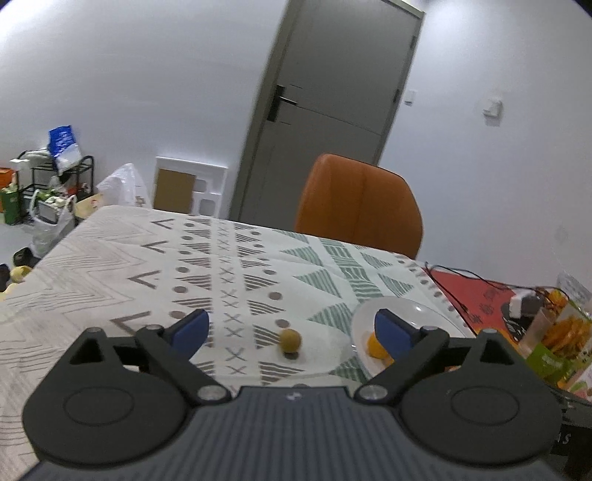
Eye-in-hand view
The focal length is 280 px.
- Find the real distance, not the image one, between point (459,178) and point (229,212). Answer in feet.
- I'd say 4.5 feet.
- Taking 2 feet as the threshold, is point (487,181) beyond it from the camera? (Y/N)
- Y
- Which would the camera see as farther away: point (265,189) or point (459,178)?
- I'd go with point (265,189).
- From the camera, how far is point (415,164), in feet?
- 4.6 feet from the camera.
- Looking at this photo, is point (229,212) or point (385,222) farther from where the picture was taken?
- That's point (229,212).
